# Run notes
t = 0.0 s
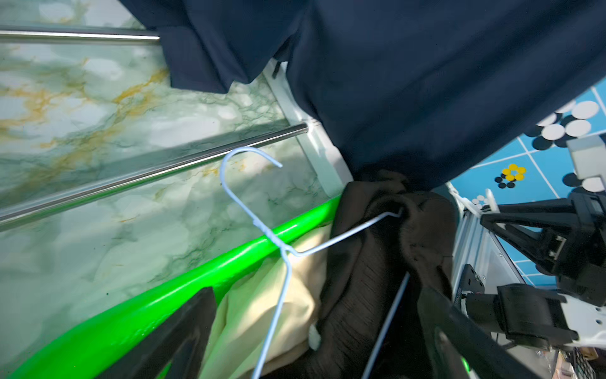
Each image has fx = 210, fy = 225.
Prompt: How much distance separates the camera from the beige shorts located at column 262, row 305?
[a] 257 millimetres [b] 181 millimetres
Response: [b] 181 millimetres

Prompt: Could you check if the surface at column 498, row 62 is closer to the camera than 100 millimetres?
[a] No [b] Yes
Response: [a] No

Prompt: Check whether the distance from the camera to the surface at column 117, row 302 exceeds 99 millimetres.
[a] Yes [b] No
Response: [a] Yes

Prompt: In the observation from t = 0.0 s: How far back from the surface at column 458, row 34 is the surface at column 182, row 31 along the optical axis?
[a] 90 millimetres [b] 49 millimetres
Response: [a] 90 millimetres

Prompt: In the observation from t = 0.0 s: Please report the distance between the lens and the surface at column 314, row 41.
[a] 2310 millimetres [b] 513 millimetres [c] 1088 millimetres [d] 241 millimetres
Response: [d] 241 millimetres

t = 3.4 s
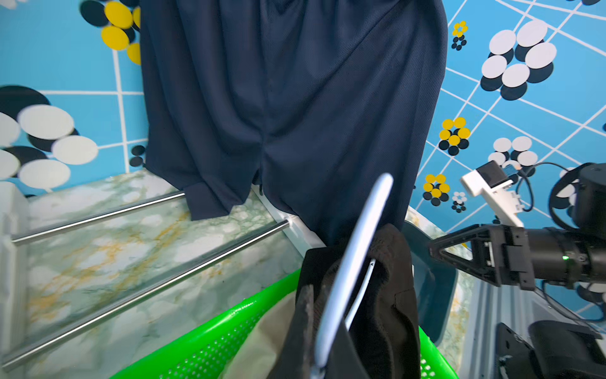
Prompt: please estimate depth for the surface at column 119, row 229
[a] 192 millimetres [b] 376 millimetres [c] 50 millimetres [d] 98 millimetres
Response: [b] 376 millimetres

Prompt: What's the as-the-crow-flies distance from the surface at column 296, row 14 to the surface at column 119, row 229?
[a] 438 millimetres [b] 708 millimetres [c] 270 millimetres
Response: [a] 438 millimetres

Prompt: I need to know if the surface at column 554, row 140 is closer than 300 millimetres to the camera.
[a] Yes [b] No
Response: [b] No

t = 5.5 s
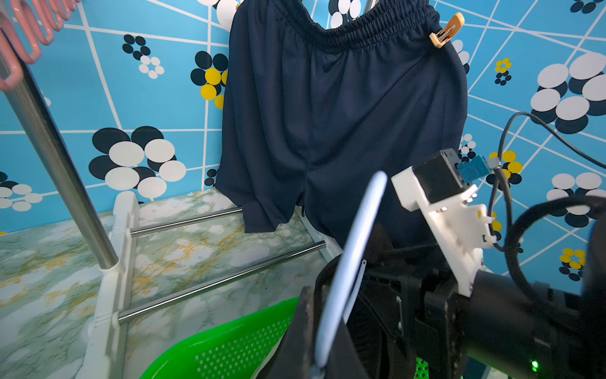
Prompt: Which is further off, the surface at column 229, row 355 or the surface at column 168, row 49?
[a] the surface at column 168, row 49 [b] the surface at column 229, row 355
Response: [a] the surface at column 168, row 49

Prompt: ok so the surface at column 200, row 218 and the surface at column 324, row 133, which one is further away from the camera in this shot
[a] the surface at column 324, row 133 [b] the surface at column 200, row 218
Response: [b] the surface at column 200, row 218

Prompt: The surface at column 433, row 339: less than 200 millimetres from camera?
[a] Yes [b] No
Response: [a] Yes

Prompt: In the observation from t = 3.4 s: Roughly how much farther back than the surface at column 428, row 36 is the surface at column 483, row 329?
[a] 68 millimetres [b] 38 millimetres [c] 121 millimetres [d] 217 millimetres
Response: [d] 217 millimetres

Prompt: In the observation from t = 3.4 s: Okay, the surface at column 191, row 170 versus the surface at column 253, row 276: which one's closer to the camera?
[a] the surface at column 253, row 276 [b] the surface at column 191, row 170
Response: [a] the surface at column 253, row 276

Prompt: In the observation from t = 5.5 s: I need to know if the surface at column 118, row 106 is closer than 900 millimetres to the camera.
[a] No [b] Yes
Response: [b] Yes

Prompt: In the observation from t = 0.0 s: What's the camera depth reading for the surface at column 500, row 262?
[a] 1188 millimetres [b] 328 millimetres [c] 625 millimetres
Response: [c] 625 millimetres

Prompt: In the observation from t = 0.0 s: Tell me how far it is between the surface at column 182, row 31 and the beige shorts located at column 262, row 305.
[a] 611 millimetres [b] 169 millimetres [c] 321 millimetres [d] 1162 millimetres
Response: [c] 321 millimetres

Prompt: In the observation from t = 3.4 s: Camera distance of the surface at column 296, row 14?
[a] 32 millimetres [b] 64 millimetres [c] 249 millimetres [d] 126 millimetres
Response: [c] 249 millimetres

